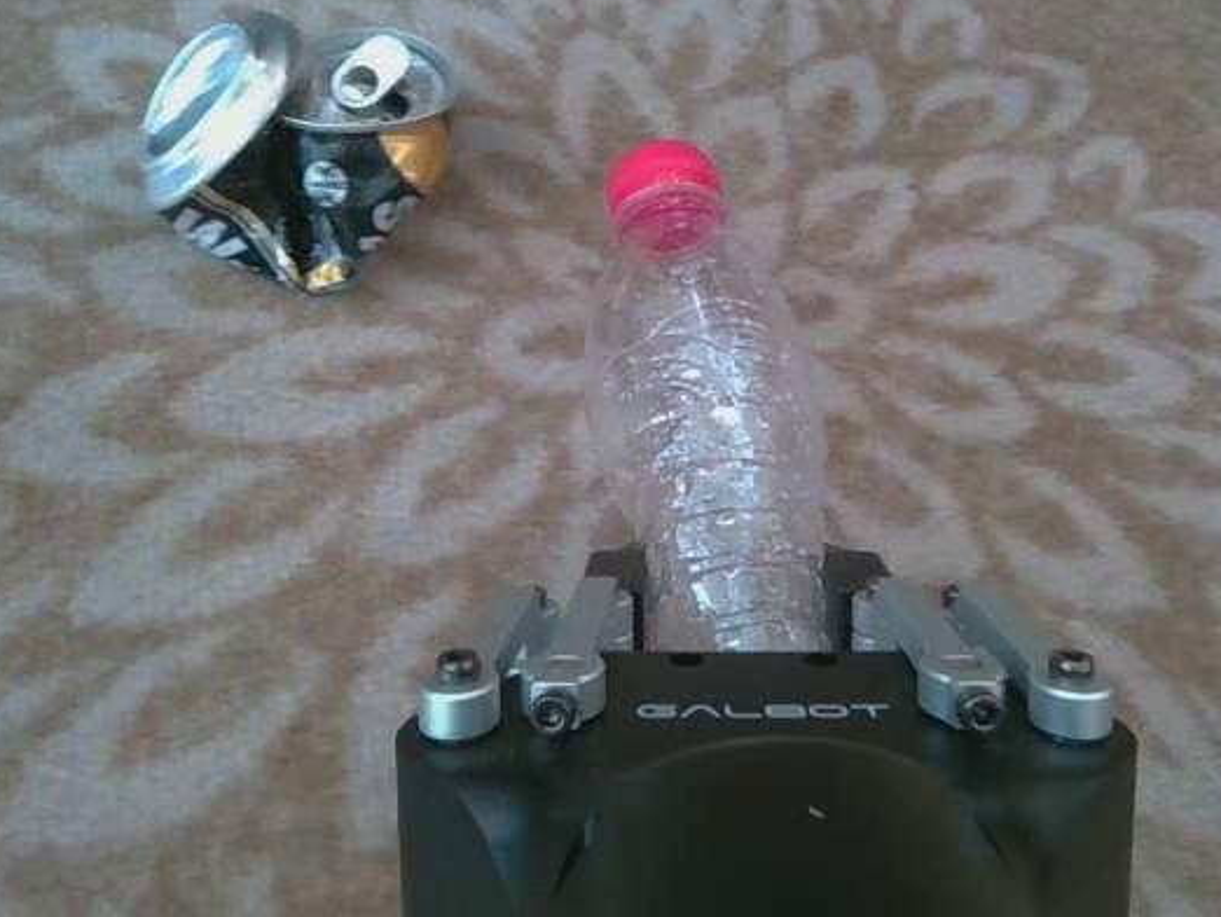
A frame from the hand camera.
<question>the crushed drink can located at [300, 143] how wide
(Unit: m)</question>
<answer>0.085 m</answer>
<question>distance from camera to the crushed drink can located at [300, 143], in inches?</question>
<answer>9.7 in</answer>
